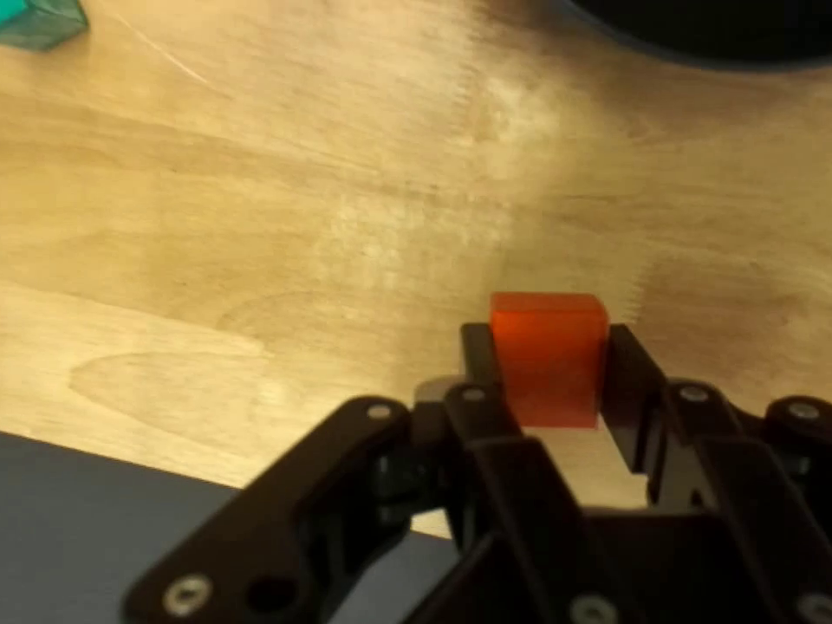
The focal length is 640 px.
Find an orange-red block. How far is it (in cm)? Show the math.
Location: (547, 323)
Edges: (546, 427), (549, 293)
Size in the image = √((549 - 546)² + (427 - 293)²) = 134 px
Real size ≈ 3.6 cm
Distance from the camera = focal length × real size / size in the image = 640 × 3.6 / 134 = 17.2 cm
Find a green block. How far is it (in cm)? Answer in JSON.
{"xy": [27, 24], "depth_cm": 21.4}
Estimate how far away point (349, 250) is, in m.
0.250
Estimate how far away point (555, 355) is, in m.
0.162
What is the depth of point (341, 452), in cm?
10.6
